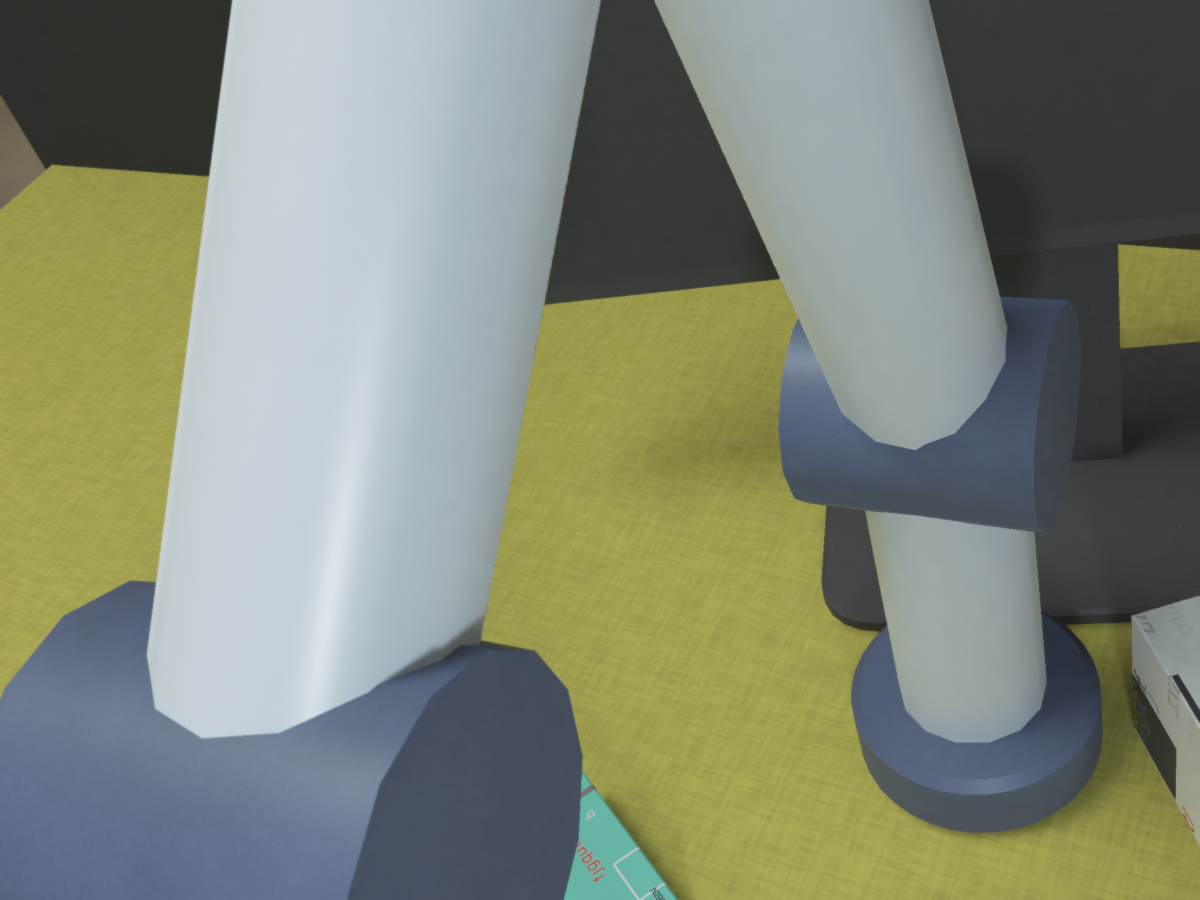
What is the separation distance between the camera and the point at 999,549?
481 mm

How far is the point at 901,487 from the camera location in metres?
0.449

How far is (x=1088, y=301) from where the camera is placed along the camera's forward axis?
23.93 inches

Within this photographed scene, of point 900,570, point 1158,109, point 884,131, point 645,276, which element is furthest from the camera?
point 645,276

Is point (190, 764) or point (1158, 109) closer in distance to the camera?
point (190, 764)

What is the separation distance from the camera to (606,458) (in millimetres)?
775

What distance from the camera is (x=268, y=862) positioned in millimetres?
216

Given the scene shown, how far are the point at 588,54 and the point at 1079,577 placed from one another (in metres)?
0.469

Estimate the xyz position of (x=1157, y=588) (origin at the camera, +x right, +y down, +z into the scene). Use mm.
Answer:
(237, 59, 610)

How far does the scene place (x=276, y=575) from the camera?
0.220 meters

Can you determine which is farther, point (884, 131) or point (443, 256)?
point (884, 131)

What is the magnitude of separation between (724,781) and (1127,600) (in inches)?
7.40

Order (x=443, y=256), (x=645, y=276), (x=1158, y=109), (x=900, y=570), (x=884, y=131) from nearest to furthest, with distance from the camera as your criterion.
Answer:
1. (x=443, y=256)
2. (x=884, y=131)
3. (x=900, y=570)
4. (x=1158, y=109)
5. (x=645, y=276)

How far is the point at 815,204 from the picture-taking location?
0.340 m

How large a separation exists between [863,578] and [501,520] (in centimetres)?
44.0

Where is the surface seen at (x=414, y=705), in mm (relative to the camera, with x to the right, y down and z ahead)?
(-29, 40, 222)

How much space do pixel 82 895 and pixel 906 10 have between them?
236 mm

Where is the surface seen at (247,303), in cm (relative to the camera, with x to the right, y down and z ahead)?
(-5.3, -2.2, 21.5)

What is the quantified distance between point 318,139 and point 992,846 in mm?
446

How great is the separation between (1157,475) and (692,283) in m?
0.233

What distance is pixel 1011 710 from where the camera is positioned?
54.0 centimetres

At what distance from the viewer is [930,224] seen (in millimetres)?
355
